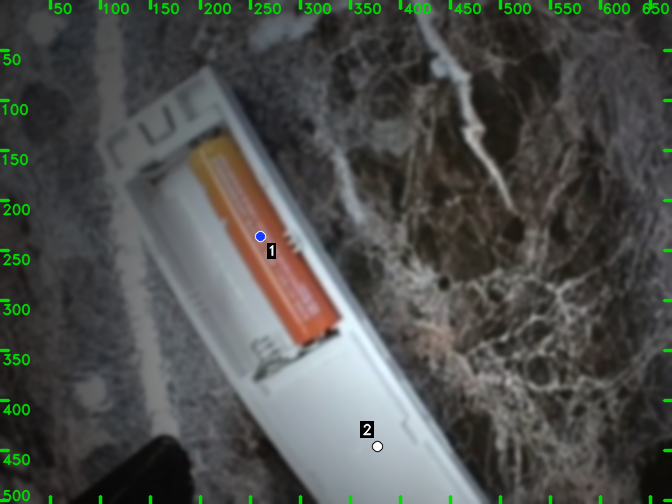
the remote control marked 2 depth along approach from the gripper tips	1 cm
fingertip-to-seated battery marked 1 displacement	left 3 cm, up 4 cm, forward 3 cm
